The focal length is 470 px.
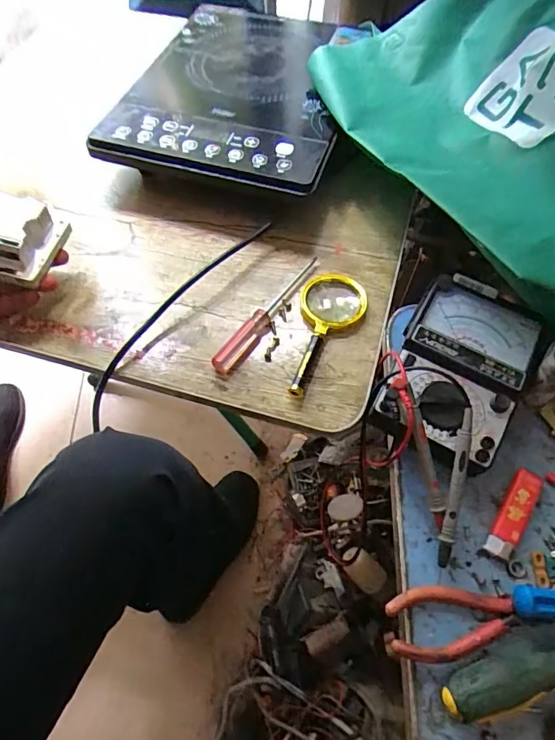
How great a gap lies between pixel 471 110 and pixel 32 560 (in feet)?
2.155

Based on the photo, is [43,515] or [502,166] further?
[502,166]

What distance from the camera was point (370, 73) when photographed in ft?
1.918

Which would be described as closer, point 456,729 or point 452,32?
point 456,729

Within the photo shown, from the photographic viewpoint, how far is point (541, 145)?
1.669 ft

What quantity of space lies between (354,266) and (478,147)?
191 millimetres

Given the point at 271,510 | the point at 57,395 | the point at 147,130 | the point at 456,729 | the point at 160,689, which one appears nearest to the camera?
the point at 456,729

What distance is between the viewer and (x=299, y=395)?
0.437 meters

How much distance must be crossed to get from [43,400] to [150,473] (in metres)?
0.722

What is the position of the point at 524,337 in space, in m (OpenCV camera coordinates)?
(0.231, -0.031, 0.440)

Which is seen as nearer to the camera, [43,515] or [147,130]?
[43,515]

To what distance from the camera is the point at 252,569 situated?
81.9cm

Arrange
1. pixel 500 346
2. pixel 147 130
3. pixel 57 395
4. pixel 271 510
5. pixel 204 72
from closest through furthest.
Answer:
pixel 500 346 < pixel 147 130 < pixel 204 72 < pixel 271 510 < pixel 57 395

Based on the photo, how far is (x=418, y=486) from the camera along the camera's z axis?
0.416 metres

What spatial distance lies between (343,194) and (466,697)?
0.514 m

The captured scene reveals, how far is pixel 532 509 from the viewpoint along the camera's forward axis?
0.404m

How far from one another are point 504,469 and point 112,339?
39.5cm

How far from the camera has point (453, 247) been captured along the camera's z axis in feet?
2.396

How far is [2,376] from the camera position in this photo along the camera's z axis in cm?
95.9

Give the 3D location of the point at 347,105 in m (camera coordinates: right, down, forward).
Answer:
(0.089, -0.337, 0.597)

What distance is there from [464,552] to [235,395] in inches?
9.47

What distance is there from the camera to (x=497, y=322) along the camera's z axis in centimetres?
44.9

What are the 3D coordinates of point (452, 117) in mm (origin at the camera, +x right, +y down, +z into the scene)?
(208, -299, 556)
